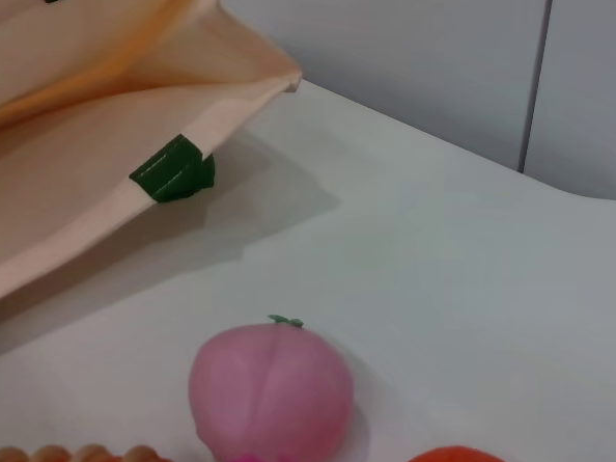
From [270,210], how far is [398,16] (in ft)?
0.635

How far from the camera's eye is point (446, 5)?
1.563 ft

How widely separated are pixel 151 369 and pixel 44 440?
0.066 m

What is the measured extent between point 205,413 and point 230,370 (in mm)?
22

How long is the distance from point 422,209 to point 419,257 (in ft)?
0.167

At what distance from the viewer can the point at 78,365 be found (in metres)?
0.378

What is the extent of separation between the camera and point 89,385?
366mm

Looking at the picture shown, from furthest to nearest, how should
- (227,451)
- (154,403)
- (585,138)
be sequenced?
(585,138) > (154,403) > (227,451)

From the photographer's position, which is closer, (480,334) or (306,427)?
(306,427)

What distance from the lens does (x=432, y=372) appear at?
35.3 centimetres

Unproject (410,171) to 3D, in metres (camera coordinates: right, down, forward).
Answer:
(0.081, -0.047, 0.496)

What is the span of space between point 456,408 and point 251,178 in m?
0.255

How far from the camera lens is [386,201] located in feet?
1.543

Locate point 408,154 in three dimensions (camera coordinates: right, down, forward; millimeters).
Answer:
(82, -63, 514)

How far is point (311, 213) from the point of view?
46.7 centimetres

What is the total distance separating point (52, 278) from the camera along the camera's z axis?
438 mm

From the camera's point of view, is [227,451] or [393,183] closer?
[227,451]

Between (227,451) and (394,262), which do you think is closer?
(227,451)

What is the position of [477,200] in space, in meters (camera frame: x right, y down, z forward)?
(0.125, -0.022, 0.461)

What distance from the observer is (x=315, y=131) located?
21.92 inches

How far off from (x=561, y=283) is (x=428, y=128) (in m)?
0.212

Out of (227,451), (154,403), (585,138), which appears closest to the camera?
(227,451)

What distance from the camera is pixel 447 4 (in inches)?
18.70
